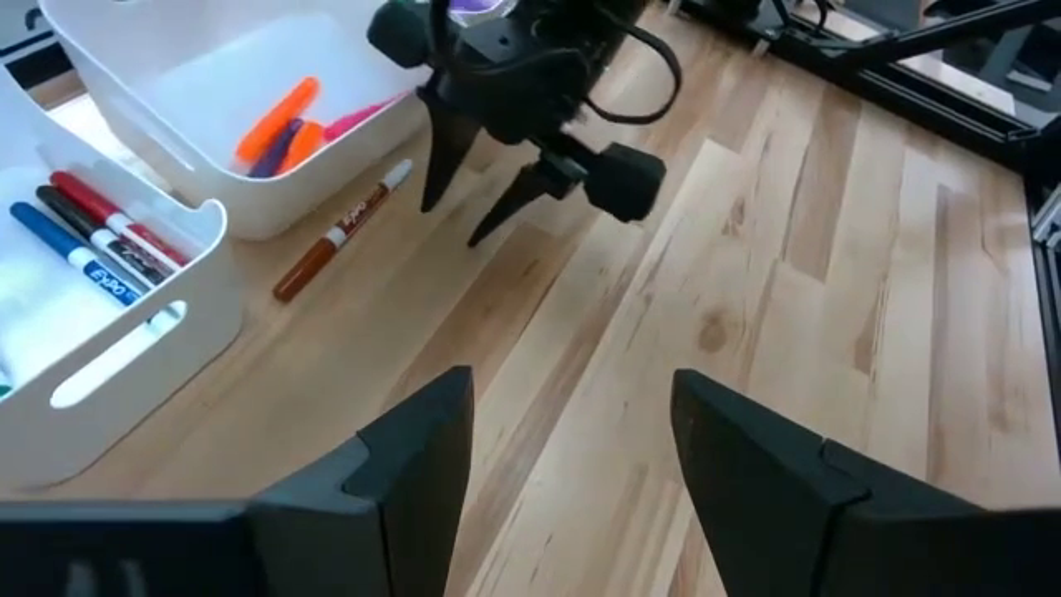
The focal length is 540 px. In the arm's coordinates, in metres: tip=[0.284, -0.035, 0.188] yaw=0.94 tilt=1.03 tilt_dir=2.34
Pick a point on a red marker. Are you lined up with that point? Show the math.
Red marker: at (75, 189)
Going straight down, the gripper lands at: (449, 578)
Error right in the picture ≈ -0.237 m
Error up in the picture ≈ 0.186 m
Picture right, in the arm's axes = (cos(yaw), sin(yaw)) = (cos(0.94), sin(0.94)) = (0.590, 0.808)
Picture up, in the arm's axes = (-sin(yaw), cos(yaw)) = (-0.808, 0.590)
Move = error right × picture right + error up × picture up = -0.237 × (0.590, 0.808) + 0.186 × (-0.808, 0.590) = (-0.290, -0.082) m
New position = tip + move = (0.284, -0.035) + (-0.290, -0.082) = (-0.006, -0.117) m
Length of the move = √((-0.290)² + (-0.082)²) = 0.301 m
Lined up (within 0.02 m)? 0.301 ≥ 0.02, so no
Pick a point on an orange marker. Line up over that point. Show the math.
Orange marker: at (292, 105)
Going straight down, the gripper lands at: (449, 578)
Error right in the picture ≈ -0.148 m
Error up in the picture ≈ 0.297 m
Picture right, in the arm's axes = (cos(yaw), sin(yaw)) = (cos(0.94), sin(0.94)) = (0.590, 0.808)
Picture up, in the arm's axes = (-sin(yaw), cos(yaw)) = (-0.808, 0.590)
Move = error right × picture right + error up × picture up = -0.148 × (0.590, 0.808) + 0.297 × (-0.808, 0.590) = (-0.327, 0.056) m
New position = tip + move = (0.284, -0.035) + (-0.327, 0.056) = (-0.043, 0.021) m
Length of the move = √((-0.327)² + 0.056²) = 0.332 m
Already lined up (within 0.02 m)? 0.332 ≥ 0.02, so no
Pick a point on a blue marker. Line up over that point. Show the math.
Blue marker: at (63, 242)
Going straight down, the gripper lands at: (449, 578)
Error right in the picture ≈ -0.228 m
Error up in the picture ≈ 0.151 m
Picture right, in the arm's axes = (cos(yaw), sin(yaw)) = (cos(0.94), sin(0.94)) = (0.590, 0.808)
Picture up, in the arm's axes = (-sin(yaw), cos(yaw)) = (-0.808, 0.590)
Move = error right × picture right + error up × picture up = -0.228 × (0.590, 0.808) + 0.151 × (-0.808, 0.590) = (-0.257, -0.095) m
New position = tip + move = (0.284, -0.035) + (-0.257, -0.095) = (0.027, -0.130) m
Length of the move = √((-0.257)² + (-0.095)²) = 0.274 m
Already lined up (within 0.02 m)? 0.274 ≥ 0.02, so no
